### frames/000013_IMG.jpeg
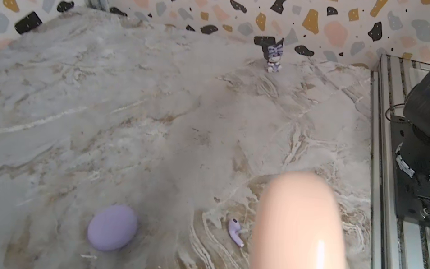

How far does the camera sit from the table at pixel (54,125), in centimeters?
53.1 centimeters.
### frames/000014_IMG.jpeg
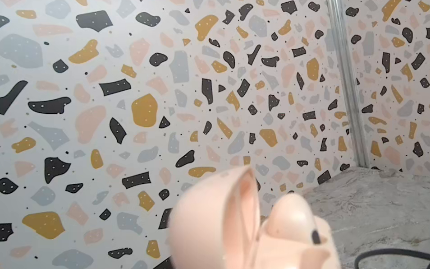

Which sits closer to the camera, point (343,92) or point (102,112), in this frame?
Point (102,112).
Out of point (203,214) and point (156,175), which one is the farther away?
Point (156,175).
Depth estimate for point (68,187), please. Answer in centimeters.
65.8 centimeters.
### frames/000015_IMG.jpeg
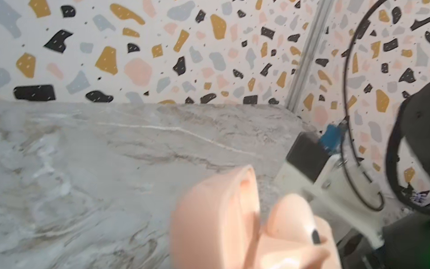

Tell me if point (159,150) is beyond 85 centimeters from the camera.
No.
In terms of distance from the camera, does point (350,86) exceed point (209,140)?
Yes.
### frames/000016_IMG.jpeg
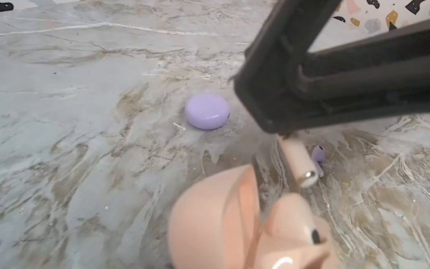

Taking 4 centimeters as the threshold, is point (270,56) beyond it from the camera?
Yes.
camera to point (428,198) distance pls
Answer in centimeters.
26.9 centimeters.
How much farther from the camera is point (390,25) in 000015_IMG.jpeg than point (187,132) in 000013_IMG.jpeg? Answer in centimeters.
22.3 centimeters.
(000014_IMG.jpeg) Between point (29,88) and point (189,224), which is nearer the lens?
Point (189,224).
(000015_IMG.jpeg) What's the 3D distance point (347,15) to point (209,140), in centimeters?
55.3 centimeters.
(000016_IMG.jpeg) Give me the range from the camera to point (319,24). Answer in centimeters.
5.7 centimeters.
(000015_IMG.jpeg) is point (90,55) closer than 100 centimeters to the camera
Yes.
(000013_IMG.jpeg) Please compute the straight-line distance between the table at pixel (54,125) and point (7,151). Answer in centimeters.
6.0 centimeters.
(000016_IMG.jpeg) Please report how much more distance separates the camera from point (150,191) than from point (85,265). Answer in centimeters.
4.5 centimeters.
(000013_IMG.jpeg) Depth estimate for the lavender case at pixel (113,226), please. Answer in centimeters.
38.2 centimeters.
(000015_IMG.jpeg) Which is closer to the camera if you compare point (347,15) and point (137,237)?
Point (137,237).
